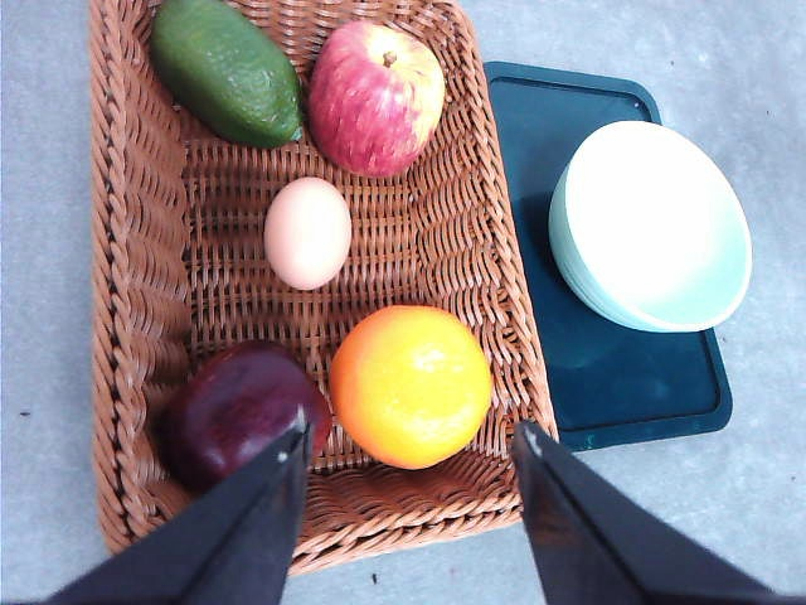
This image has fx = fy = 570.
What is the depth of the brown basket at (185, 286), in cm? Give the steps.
Physical size ≈ 19.7 cm
Edges: (93, 286), (524, 284)
Size in the image = √((524 − 93)² + (286 − 284)²) = 431 px
Distance from the camera = focal length × physical size / size in the image = 570 × 19.7 / 431 = 26.1 cm
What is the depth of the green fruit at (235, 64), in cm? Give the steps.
Physical size ≈ 5.4 cm
Edges: (194, 114), (262, 33)
Size in the image = √((262 − 194)² + (114 − 33)²) = 106 px
Distance from the camera = focal length × physical size / size in the image = 570 × 5.4 / 106 = 29.0 cm
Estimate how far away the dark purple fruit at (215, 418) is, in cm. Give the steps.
Physical size ≈ 6.4 cm
Edges: (160, 437), (315, 386)
Size in the image = √((315 − 160)² + (437 − 386)²) = 163 px
Distance from the camera = focal length × physical size / size in the image = 570 × 6.4 / 163 = 22.4 cm
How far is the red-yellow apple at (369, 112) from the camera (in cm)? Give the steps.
Physical size ≈ 7.5 cm
Edges: (350, 171), (397, 32)
Size in the image = √((397 − 350)² + (171 − 32)²) = 147 px
Distance from the camera = focal length × physical size / size in the image = 570 × 7.5 / 147 = 29.1 cm
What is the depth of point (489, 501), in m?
0.257
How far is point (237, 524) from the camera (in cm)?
8.5
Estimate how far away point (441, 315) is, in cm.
27.5
